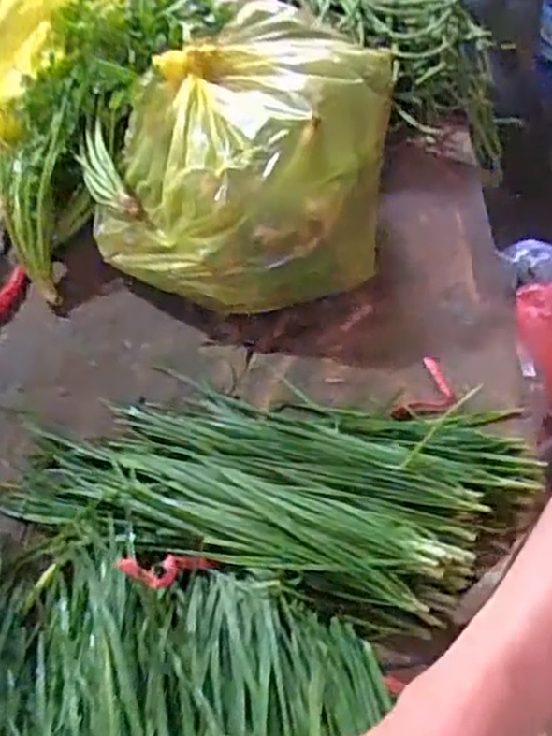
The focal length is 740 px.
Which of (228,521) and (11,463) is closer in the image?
(228,521)

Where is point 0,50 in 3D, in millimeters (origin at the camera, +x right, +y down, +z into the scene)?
(-283, -327, 778)

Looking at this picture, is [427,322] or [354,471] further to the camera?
[427,322]

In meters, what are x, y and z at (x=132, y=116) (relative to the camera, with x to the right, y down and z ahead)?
(-0.126, -0.221, 0.658)

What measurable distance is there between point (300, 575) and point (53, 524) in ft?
0.59

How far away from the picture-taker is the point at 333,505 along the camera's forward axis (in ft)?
1.51

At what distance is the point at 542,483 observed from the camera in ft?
1.53

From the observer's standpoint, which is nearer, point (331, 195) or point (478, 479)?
point (478, 479)

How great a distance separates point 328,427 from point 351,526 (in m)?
0.09

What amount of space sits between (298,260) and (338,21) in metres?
0.36

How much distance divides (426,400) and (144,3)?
18.23 inches

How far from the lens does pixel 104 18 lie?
685 millimetres

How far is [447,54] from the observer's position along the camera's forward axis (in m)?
0.75

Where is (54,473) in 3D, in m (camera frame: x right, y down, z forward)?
(-0.156, 0.075, 0.529)

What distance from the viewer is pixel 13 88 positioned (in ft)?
2.46

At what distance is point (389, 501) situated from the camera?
0.46 meters

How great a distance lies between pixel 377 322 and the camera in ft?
1.99

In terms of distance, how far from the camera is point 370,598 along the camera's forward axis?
1.393 feet

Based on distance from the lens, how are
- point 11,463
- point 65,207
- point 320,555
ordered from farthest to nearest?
point 65,207, point 11,463, point 320,555

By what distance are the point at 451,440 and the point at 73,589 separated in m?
0.27

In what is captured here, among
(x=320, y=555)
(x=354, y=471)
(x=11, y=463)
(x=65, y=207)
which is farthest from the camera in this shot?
(x=65, y=207)

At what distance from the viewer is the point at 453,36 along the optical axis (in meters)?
0.75

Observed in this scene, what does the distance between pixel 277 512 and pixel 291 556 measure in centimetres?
3.2
